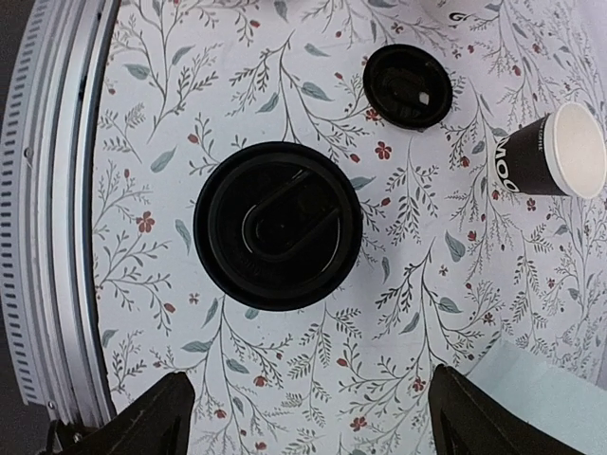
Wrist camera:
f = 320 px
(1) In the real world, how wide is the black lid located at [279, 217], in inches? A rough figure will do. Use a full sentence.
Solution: The true width of the black lid located at [279, 217] is 3 inches.
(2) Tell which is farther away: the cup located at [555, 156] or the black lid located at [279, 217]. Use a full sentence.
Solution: Comparing the black lid located at [279, 217] and the cup located at [555, 156], the more distant object is the cup.
